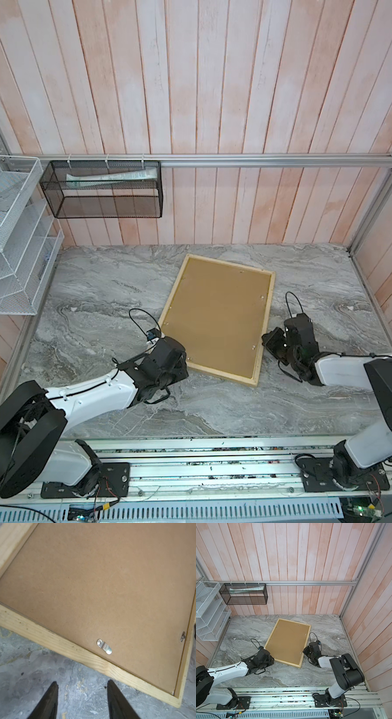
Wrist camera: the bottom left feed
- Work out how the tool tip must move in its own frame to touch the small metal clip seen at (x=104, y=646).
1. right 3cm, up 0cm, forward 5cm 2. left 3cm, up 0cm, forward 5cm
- 1
